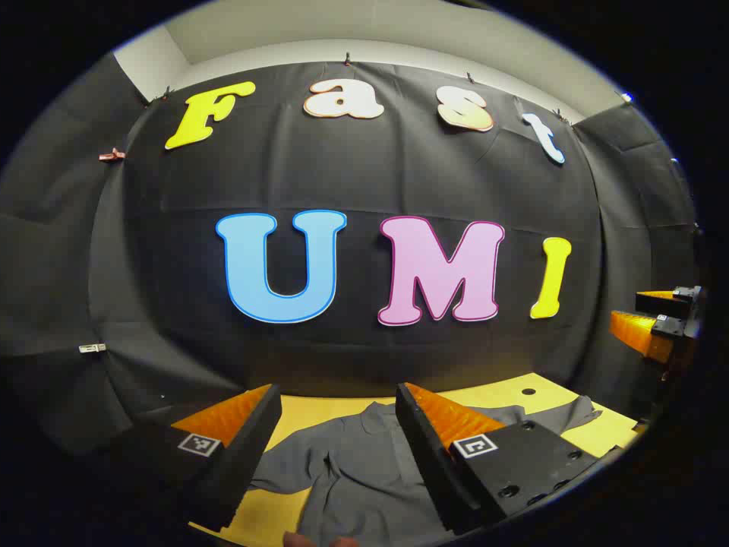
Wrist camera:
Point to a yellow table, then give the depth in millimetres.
(500, 396), 601mm
